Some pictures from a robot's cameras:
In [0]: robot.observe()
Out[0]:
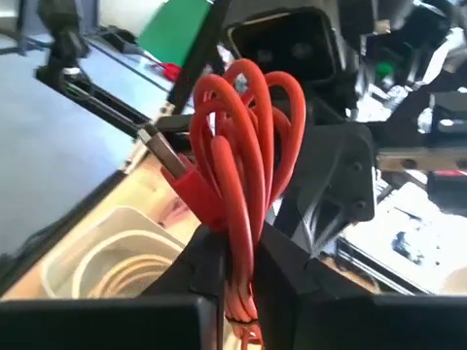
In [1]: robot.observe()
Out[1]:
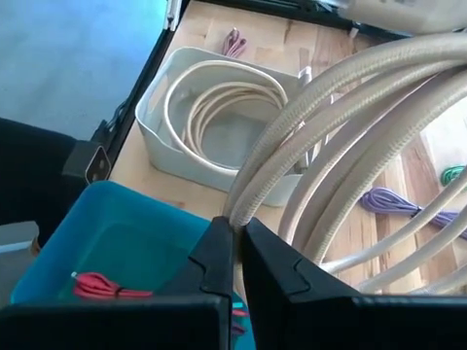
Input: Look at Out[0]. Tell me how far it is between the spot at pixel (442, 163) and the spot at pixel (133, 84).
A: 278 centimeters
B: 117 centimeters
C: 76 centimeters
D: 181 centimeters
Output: A
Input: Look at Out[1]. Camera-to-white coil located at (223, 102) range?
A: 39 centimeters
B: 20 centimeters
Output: A
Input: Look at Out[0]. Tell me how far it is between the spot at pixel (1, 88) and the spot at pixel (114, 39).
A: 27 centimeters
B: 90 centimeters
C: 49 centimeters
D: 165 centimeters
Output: D
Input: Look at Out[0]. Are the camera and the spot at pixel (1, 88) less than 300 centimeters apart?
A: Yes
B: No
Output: A
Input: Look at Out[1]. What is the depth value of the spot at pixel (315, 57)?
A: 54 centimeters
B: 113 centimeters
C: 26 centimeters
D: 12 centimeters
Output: A
